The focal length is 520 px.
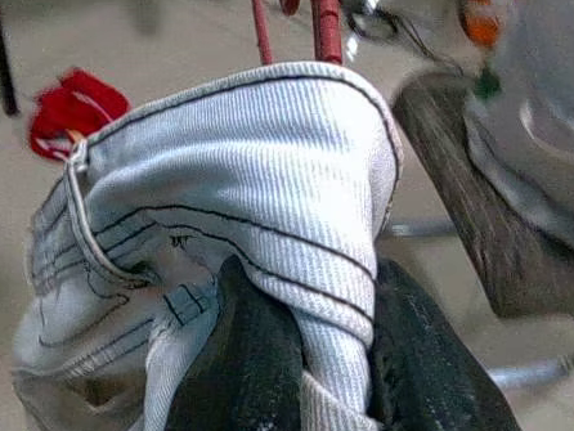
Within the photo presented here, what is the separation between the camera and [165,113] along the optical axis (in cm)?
10.8

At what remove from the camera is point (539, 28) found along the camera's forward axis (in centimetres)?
57.2

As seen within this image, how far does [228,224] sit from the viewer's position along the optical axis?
0.262ft

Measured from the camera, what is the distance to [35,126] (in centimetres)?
109.8

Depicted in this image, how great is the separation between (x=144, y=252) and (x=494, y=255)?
0.592 metres

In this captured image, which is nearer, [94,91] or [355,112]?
[355,112]

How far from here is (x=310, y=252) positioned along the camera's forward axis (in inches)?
2.70

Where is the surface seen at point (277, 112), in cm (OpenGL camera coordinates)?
(-0.2, 1.6, -8.2)

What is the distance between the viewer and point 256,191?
7.5 cm

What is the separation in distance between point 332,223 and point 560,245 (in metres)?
0.672

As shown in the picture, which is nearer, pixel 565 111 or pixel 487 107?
pixel 565 111

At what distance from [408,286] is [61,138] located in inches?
45.19

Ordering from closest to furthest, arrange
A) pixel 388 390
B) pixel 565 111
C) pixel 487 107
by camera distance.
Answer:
pixel 388 390 < pixel 565 111 < pixel 487 107

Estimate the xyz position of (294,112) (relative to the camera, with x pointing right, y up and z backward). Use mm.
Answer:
(1, 16, -81)

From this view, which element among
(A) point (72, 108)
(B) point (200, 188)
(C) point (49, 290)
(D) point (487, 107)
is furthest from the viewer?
(A) point (72, 108)

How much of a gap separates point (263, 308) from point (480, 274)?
24.89 inches

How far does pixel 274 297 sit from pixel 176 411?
1.8 cm

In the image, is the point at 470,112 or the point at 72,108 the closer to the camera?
the point at 470,112

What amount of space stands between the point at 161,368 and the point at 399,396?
0.174ft

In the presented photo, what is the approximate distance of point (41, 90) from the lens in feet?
3.929

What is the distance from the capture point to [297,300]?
0.067 metres

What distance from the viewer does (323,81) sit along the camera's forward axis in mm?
81

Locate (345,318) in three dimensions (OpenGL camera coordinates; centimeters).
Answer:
(0.7, -1.3, -6.6)
